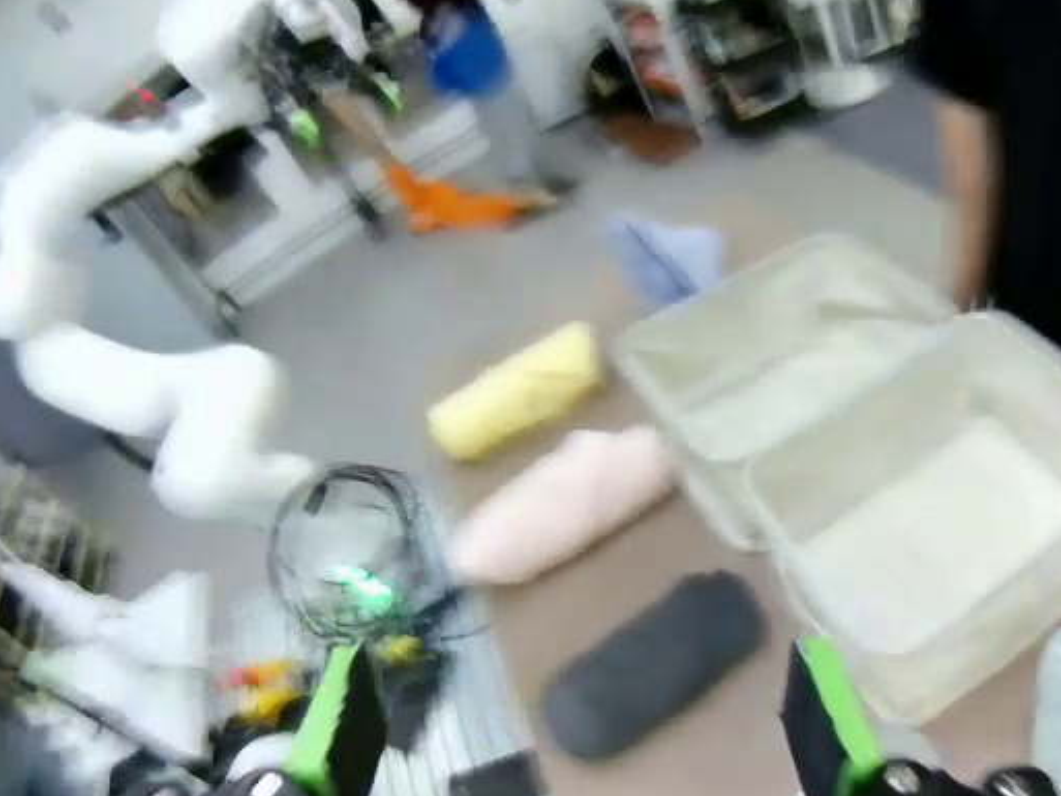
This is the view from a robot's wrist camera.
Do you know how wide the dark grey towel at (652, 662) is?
0.090 m

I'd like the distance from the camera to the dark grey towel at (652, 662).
0.591 m

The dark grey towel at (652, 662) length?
0.210 m

